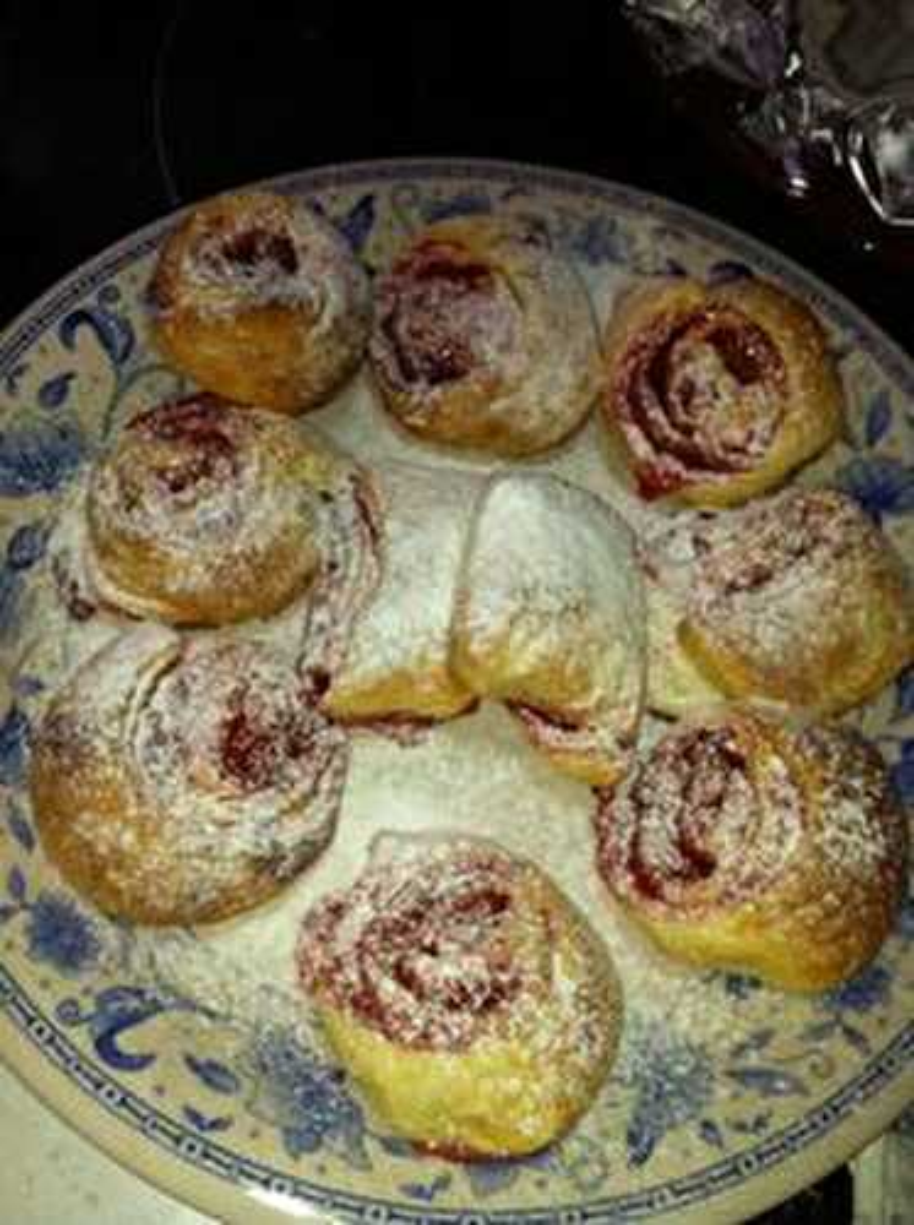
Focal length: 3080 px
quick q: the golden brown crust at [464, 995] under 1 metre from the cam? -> yep
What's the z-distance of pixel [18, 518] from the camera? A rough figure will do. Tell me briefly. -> From the viewpoint of this photo, pixel [18, 518] is 0.73 metres away.
